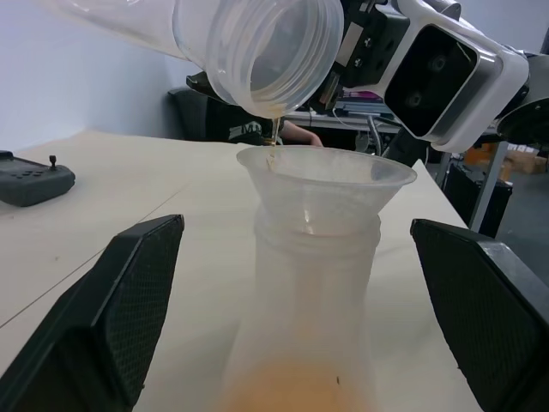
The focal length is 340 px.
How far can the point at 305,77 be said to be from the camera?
139 millimetres

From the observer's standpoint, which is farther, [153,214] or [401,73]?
[153,214]

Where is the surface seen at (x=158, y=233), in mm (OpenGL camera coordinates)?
(-28, -6, -80)

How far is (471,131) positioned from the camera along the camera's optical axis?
0.144 meters

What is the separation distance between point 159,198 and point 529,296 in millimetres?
458

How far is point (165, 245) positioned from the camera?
85mm

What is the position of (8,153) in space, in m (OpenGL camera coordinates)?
(-0.437, 0.092, -0.539)

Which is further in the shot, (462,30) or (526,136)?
(526,136)

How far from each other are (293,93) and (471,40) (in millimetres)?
75

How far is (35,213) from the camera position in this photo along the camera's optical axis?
0.405 metres

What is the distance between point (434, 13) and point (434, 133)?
0.171 ft

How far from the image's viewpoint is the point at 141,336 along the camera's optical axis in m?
0.068

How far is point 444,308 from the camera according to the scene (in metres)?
0.082

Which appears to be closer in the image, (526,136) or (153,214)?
(526,136)

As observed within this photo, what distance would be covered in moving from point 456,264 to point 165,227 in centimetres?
7.2

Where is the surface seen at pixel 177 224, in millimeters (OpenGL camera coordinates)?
(-27, -5, -96)

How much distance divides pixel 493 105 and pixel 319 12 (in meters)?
0.082

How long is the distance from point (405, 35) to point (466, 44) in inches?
1.01

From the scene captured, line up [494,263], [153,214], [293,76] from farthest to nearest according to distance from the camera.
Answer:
[153,214] > [293,76] > [494,263]

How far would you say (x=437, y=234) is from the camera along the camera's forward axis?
89 millimetres

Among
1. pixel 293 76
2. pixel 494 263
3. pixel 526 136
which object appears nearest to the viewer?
pixel 494 263

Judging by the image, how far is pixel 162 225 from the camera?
3.31 inches

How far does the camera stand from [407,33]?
0.144m
